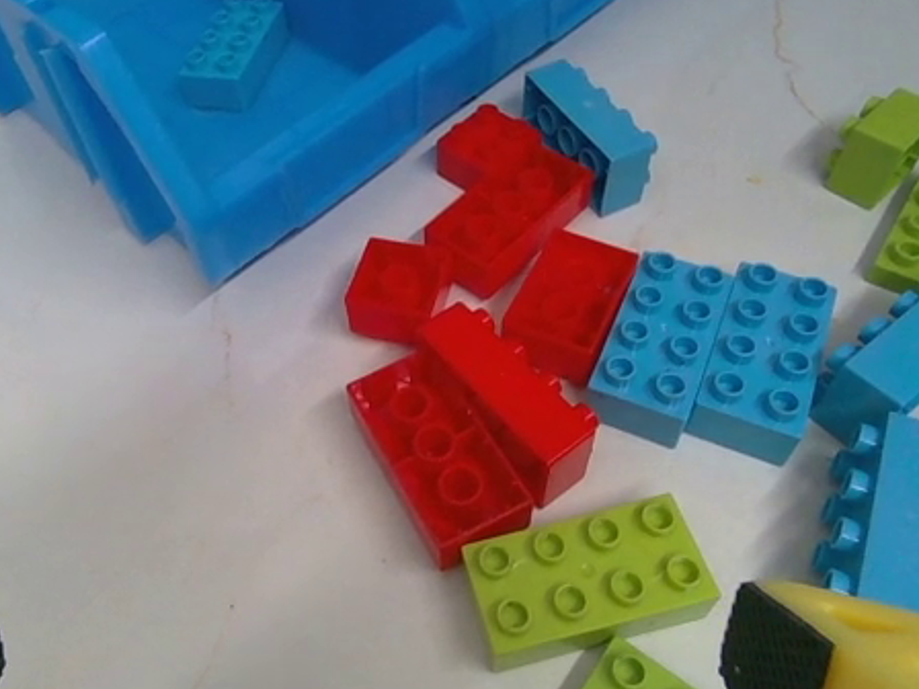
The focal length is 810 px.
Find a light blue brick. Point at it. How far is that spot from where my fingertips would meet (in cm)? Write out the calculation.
Where the fingertips would meet: pixel (354, 624), depth ≈ 9.4 cm
Light blue brick: pixel (232, 50), depth ≈ 38.7 cm
Ahead = object depth − fingertip depth = 38.7 − 9.4 = 29.3 cm
Right of the fingertips ≈ -5.4 cm
Down from the fingertips ≈ -16.7 cm
Distance = √(ahead² + right² + down²) = √(29.3² + (-5.4)² + (-16.7)²) = 34.2 cm
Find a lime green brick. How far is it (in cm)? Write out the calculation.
Location: (587, 577)
Opposite edges: (477, 609), (699, 550)
Size in the image = √((699 − 477)² + (609 − 550)²) = 230 px
Physical size ≈ 6.4 cm
Distance from the camera = focal length × physical size ÷ size in the image = 810 × 6.4 ÷ 230 = 22.5 cm
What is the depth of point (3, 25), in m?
0.315
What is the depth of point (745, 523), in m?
0.244
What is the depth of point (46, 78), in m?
0.283
